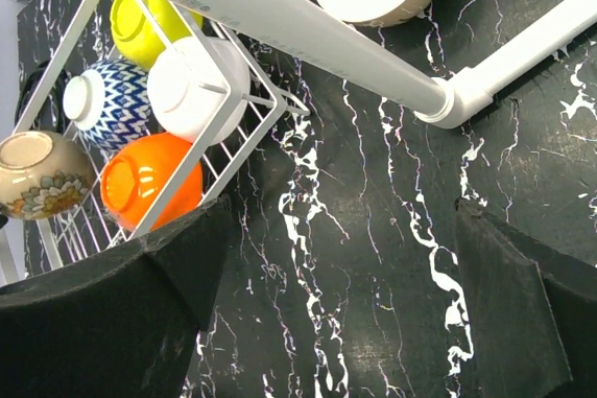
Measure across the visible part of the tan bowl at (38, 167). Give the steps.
Physical span ~ 10.3 cm
Edges: (20, 133), (54, 214)
Span in pixels = sqrt((54 - 20)**2 + (214 - 133)**2) = 88 px
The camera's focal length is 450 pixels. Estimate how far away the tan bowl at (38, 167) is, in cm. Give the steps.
Depth = focal length * physical span / span in pixels = 450 * 10.3 / 88 = 52.7 cm
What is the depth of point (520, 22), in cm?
35.0
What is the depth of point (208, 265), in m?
0.128
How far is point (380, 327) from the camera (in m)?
0.390
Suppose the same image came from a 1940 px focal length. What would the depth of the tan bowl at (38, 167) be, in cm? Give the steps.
Depth = focal length * physical span / span in pixels = 1940 * 10.3 / 88 = 227.1 cm
